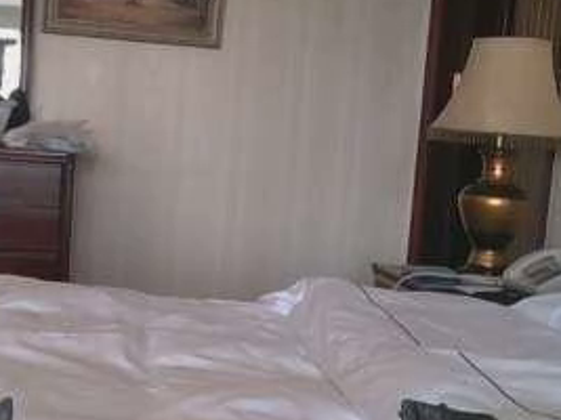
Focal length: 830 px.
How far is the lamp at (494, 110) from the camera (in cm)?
255.7
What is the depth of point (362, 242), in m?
3.92
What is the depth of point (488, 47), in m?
2.49
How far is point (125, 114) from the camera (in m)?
3.78
